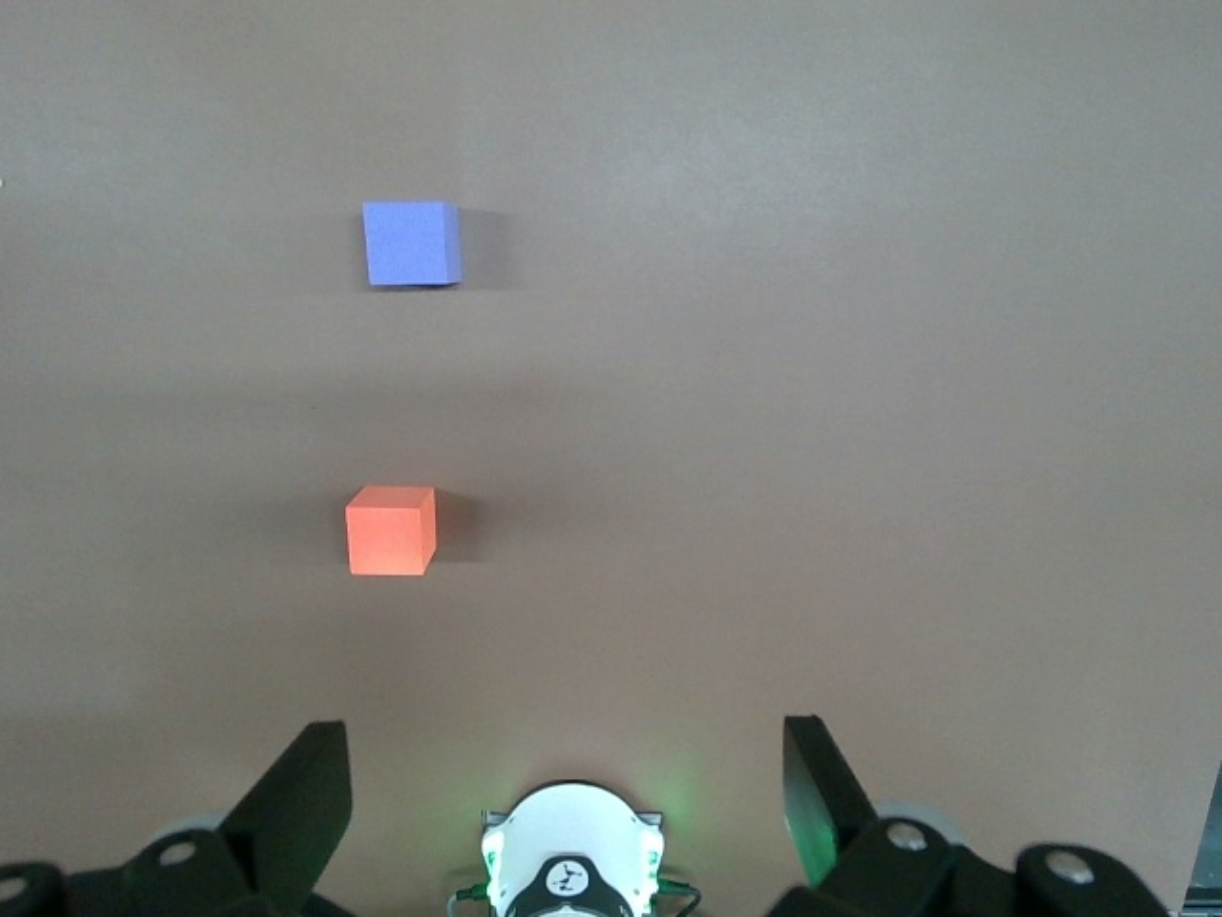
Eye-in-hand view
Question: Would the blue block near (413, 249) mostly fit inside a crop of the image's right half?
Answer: No

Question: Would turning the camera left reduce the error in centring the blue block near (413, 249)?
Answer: Yes

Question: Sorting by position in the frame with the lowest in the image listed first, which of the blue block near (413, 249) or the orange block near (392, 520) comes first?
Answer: The orange block

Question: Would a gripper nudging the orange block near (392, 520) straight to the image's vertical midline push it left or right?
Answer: Right

